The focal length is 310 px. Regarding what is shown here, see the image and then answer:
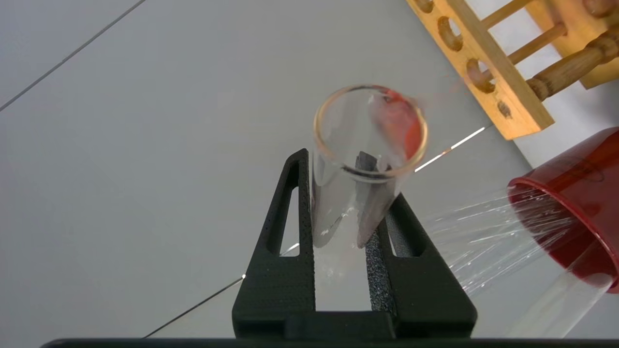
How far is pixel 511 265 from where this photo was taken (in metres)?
0.368

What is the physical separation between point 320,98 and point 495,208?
252 mm

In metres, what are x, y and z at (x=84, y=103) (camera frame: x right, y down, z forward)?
(-0.318, -0.098, 0.443)

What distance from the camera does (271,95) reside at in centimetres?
40.8

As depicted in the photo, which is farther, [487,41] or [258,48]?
[258,48]

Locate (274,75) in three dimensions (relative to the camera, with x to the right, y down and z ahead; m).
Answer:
(-0.042, -0.126, 0.407)

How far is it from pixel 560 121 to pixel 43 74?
0.621 m

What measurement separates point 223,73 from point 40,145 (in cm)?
29.4

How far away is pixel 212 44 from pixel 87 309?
419mm

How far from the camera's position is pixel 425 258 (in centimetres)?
8.0

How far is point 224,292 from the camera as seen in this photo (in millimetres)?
423

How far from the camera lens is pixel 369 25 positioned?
39.1 cm

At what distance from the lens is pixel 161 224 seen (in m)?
0.432

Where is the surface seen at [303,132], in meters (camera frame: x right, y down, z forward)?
(-0.003, -0.050, 0.403)

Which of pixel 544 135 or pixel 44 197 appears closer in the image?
pixel 544 135

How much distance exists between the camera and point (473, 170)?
0.375 meters

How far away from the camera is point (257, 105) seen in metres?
0.410

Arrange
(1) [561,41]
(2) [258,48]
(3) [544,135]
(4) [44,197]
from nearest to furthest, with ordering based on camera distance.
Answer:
(1) [561,41]
(3) [544,135]
(2) [258,48]
(4) [44,197]

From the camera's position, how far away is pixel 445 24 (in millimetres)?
181

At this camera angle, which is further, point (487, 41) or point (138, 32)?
point (138, 32)

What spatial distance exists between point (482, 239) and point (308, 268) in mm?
367

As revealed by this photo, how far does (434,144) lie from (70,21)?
0.516 m

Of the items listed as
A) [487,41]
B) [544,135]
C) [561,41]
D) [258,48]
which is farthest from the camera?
[258,48]
